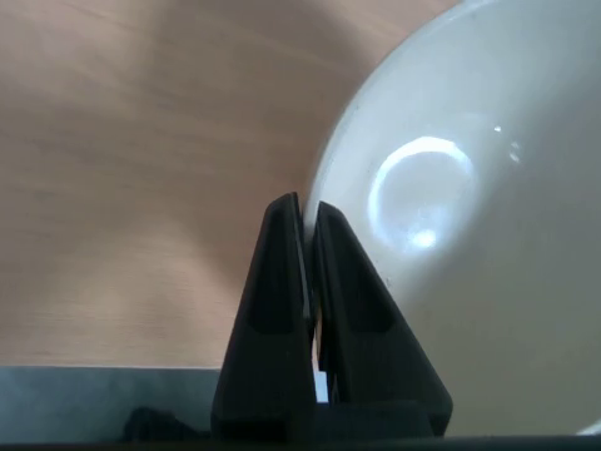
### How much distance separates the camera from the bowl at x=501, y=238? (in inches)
about 6.5 inches

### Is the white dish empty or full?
The part of it in view is empty, with only light reflecting off it.

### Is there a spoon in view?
No, there is no spoon in view.

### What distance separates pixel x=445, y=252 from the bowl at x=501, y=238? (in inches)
about 0.9 inches

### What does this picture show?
A dark gripper has its two fingers on either side of the rim of a shiny white dish, over a brown wood-look surface.

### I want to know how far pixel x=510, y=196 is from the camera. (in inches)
about 6.4 inches

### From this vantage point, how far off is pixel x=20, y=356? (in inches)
about 4.5 inches

